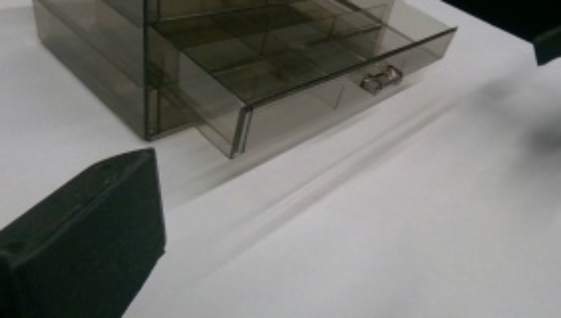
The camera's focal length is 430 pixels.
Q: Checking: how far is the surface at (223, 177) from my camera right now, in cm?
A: 25.0 cm.
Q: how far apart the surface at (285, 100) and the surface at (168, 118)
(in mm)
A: 81 mm.
